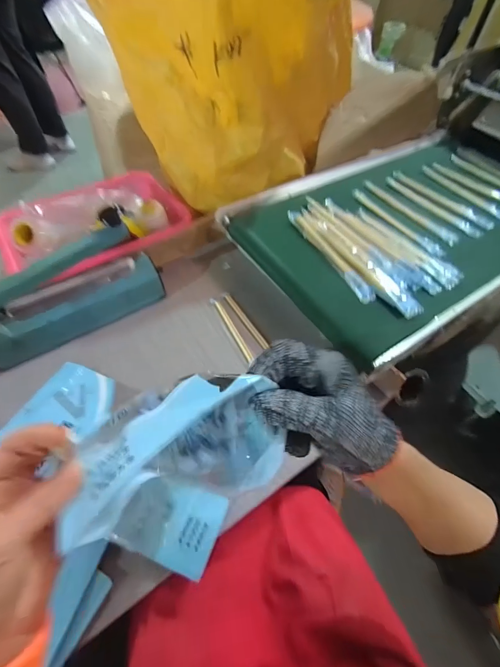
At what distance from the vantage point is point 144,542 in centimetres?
39.6

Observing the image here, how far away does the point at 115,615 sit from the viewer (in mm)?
375

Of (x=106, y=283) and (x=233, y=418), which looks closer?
(x=233, y=418)

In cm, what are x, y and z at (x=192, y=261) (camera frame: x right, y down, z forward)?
(-12.7, -15.9, 71.3)

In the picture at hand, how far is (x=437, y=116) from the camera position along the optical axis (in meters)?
0.813

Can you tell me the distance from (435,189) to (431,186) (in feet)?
0.040

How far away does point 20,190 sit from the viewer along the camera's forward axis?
1.710 metres

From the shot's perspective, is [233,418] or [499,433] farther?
[499,433]

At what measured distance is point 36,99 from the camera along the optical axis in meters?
1.651

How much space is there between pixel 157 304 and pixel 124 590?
44.5cm

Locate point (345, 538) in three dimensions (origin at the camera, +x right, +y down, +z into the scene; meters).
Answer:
(0.145, 0.312, 0.490)

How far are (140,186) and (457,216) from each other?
0.700m

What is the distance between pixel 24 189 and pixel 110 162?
91.5cm

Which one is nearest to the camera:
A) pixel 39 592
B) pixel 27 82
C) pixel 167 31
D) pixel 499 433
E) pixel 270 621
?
pixel 39 592

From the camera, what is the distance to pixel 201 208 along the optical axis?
730 mm

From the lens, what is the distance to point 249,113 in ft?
1.839

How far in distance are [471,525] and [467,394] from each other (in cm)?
83.0

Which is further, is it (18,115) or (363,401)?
(18,115)

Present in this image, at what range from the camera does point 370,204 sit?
657 mm

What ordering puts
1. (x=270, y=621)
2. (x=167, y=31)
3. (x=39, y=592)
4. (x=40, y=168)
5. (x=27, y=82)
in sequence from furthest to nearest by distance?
(x=40, y=168), (x=27, y=82), (x=167, y=31), (x=270, y=621), (x=39, y=592)

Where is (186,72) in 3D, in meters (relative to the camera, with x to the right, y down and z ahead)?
(-0.104, -0.428, 0.529)

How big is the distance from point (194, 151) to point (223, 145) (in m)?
0.062

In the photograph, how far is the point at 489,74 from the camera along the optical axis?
0.783 meters
